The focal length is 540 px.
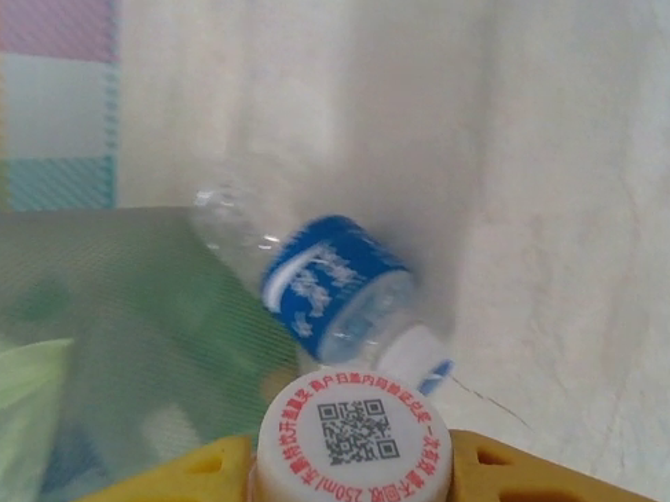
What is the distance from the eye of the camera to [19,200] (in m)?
0.486

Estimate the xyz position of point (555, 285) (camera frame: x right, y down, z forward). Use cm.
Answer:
(9.2, 1.4, 22.5)

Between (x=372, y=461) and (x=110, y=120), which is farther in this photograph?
(x=110, y=120)

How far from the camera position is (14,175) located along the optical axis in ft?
1.562

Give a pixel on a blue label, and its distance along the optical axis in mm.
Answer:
(332, 282), 237 mm

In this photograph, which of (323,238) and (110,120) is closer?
(323,238)

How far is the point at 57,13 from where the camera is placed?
45.9 centimetres

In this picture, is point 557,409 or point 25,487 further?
point 557,409

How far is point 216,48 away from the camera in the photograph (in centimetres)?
36.2

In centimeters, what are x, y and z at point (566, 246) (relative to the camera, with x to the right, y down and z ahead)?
(9.4, -0.2, 21.9)

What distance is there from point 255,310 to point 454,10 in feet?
0.616

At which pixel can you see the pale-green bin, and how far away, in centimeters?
[13, 406], 20.1 centimeters

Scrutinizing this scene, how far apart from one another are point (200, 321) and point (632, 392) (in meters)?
0.205

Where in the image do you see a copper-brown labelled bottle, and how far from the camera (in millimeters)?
[352, 440], 77 millimeters

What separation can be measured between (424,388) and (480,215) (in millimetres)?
81

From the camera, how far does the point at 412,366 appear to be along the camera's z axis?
0.741ft

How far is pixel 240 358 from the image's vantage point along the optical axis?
0.297m

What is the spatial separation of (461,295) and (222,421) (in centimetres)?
14.2

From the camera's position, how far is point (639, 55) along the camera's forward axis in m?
0.191

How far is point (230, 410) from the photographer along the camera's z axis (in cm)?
28.9
